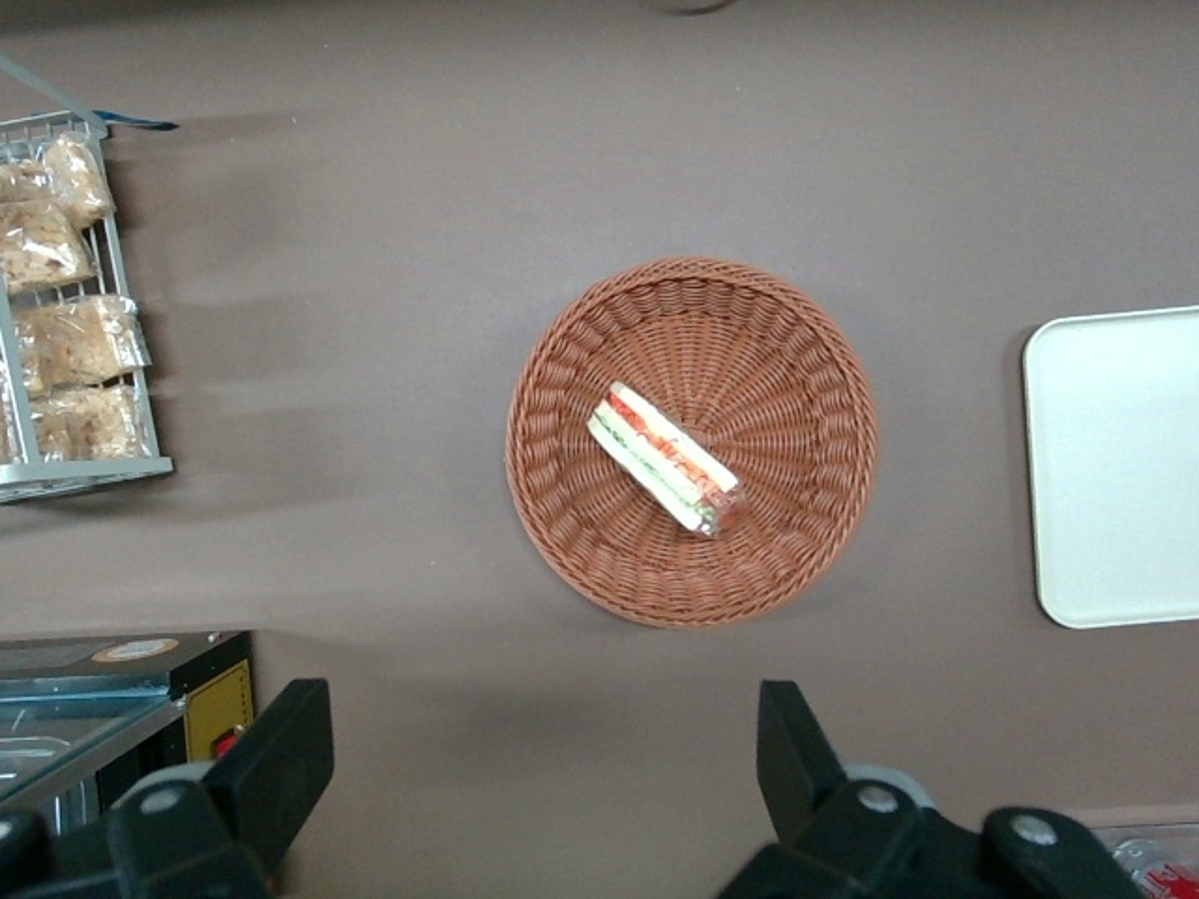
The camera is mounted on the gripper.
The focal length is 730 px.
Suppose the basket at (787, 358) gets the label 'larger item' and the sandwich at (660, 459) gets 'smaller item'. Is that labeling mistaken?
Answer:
no
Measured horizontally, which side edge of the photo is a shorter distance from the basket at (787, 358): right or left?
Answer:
right
